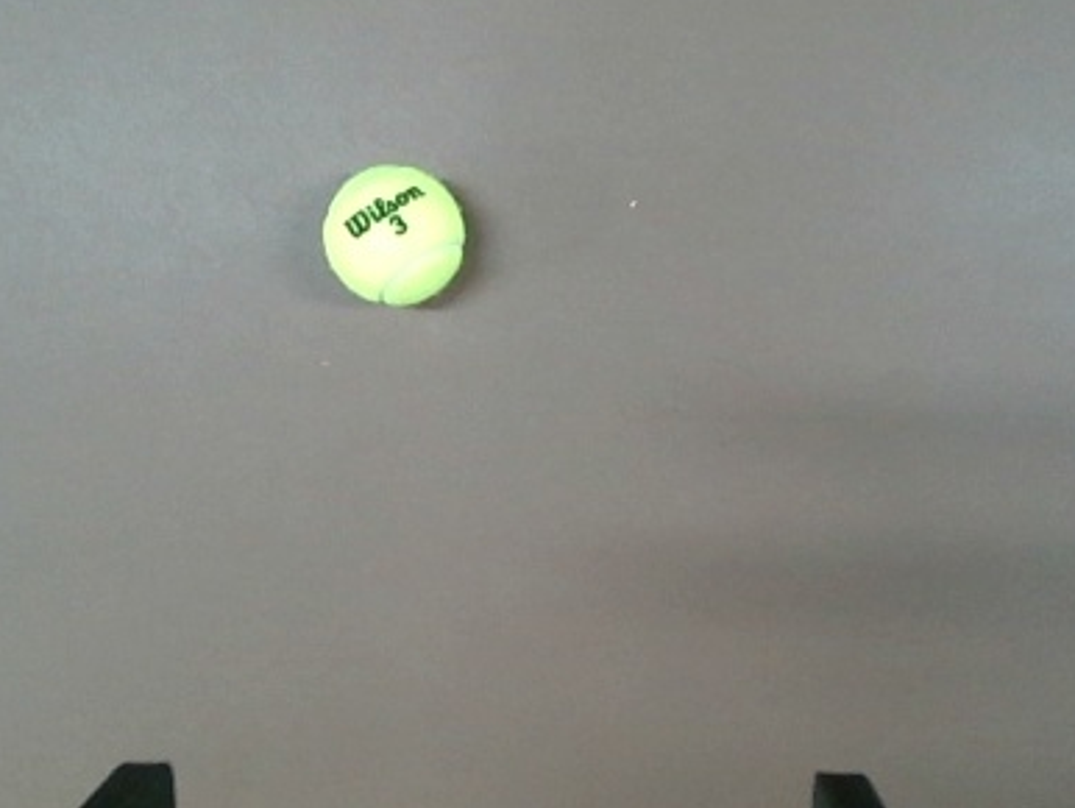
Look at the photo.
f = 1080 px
Does the ball surpass 30 mm in width? Answer: Yes
